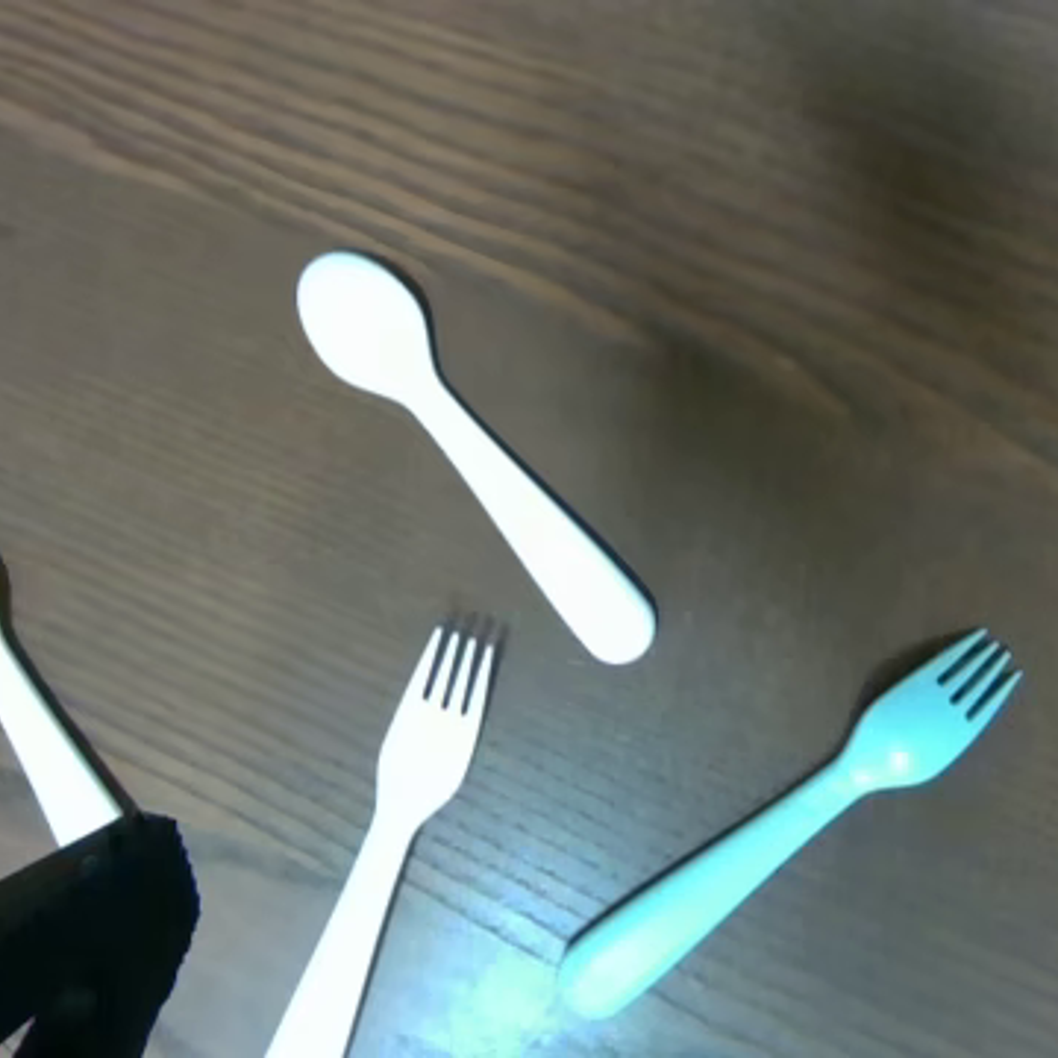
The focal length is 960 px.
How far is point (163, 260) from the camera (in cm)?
30.8
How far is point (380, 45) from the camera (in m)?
0.312
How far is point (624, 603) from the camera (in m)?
0.280
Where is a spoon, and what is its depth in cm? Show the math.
Pixel: (362, 312)
Endpoints: (309, 263), (651, 635)
Apparent span = sqrt((651 - 309)^2 + (635 - 263)^2) = 505 px
Real span: about 15.8 cm
Depth = focal length * real span / apparent span = 960 * 15.8 / 505 = 30.0 cm
